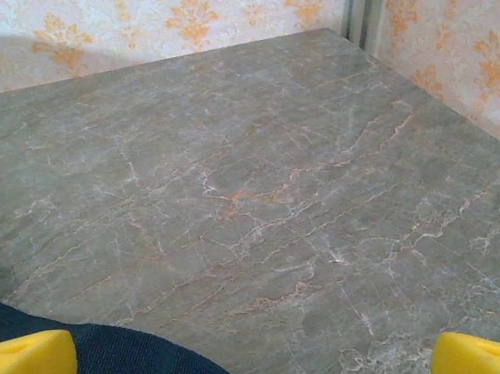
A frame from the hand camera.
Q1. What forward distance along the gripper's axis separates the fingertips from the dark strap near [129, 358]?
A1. 4.6cm

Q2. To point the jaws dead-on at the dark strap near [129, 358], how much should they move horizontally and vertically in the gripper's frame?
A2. left: 5.6cm; down: 5.4cm

